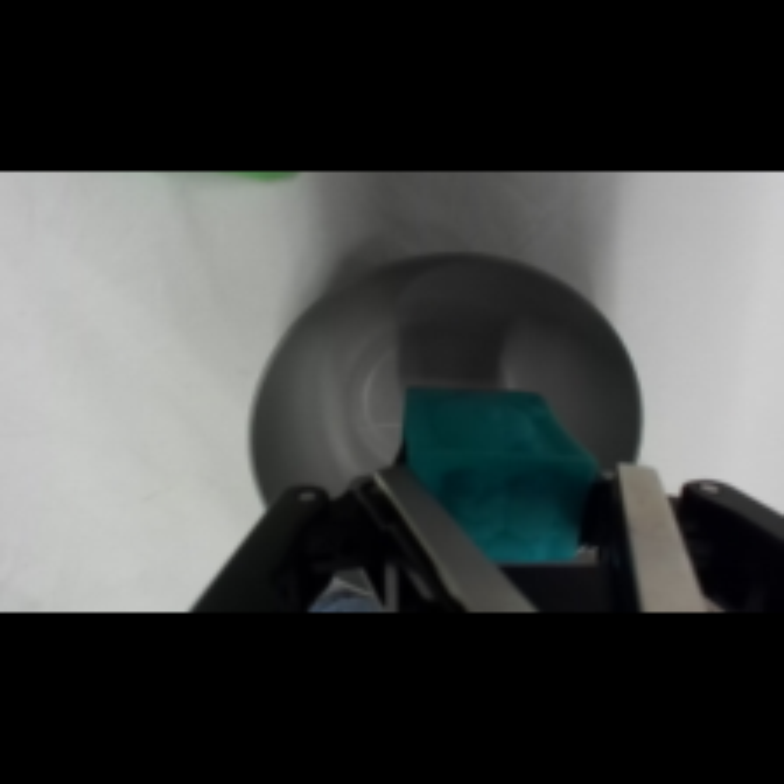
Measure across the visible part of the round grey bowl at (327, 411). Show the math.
Real size ≈ 14.6 cm
Edges: (260, 386), (623, 352)
Size in pixels = √((623 - 260)² + (386 - 352)²) = 365 px
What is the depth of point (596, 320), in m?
0.156
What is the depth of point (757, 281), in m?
0.216
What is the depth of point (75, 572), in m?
0.281
